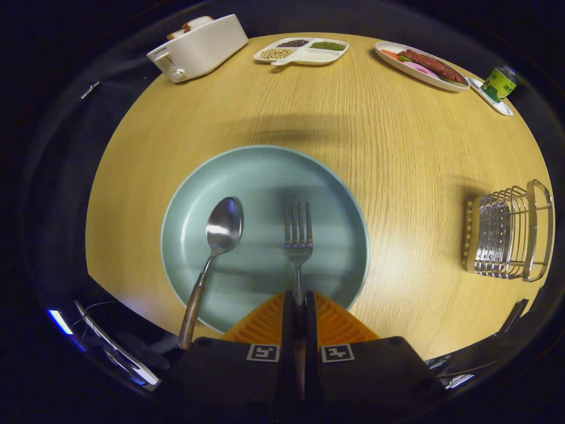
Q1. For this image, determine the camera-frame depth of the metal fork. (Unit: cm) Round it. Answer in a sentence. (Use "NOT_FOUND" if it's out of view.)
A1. The metal fork sits 18 cm from the camera.

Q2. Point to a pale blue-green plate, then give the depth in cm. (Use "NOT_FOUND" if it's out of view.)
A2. <328, 194>, 17 cm

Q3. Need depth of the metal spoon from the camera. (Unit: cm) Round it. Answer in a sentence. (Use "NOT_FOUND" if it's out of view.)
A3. The camera is separated from the metal spoon by 19 cm.

